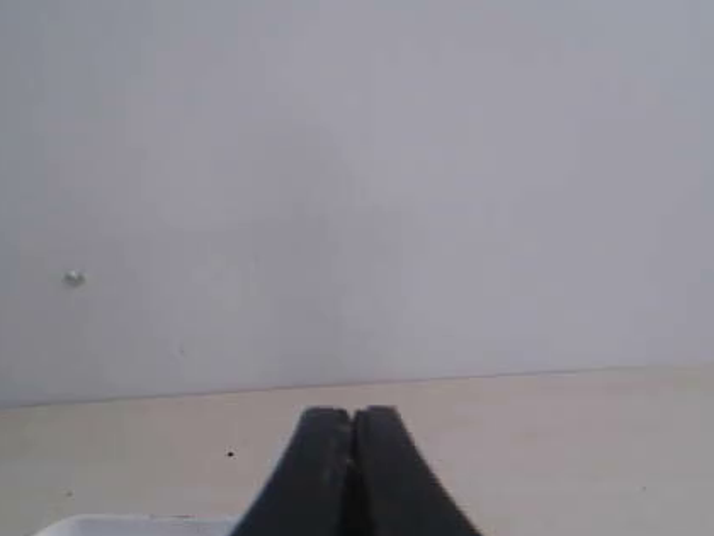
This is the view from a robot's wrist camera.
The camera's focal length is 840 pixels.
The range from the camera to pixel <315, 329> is 704 millimeters.
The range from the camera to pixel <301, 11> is 596 millimeters.
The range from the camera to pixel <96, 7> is 618 millimeters.
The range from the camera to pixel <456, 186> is 631 millimeters.
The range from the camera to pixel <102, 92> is 645 millimeters.
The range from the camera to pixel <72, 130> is 663 millimeters.
